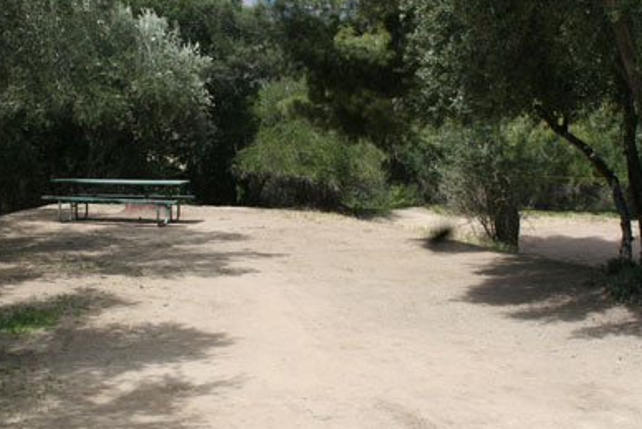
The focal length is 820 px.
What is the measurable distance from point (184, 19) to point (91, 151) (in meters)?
9.60

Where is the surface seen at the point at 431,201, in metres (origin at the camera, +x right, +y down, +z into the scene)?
(3.48, -0.42, 26.33)

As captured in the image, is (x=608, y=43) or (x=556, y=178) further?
(x=556, y=178)

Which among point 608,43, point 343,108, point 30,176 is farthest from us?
point 30,176

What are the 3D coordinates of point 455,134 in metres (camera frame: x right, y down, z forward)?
(2.44, -1.45, 15.14)

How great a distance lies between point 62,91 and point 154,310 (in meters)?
4.80

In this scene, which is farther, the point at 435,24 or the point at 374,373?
the point at 435,24

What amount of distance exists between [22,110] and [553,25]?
13532 mm

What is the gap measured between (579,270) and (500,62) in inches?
148

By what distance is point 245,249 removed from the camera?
43.7ft

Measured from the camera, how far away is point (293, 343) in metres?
7.70

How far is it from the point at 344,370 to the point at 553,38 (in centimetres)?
448

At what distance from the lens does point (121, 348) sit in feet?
23.8

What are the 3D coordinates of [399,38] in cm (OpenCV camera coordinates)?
(125, -280, 1325)

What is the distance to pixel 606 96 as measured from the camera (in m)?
10.8

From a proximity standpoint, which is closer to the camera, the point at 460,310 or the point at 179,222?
the point at 460,310

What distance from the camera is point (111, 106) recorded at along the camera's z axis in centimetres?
2052

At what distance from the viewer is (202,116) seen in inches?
920

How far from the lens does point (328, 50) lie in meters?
13.5

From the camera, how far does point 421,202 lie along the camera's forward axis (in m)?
25.9

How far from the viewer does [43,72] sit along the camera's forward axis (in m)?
11.1

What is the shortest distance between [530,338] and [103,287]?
500cm

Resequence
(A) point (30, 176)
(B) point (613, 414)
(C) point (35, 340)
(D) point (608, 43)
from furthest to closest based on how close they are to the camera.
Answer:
(A) point (30, 176) > (D) point (608, 43) > (C) point (35, 340) > (B) point (613, 414)
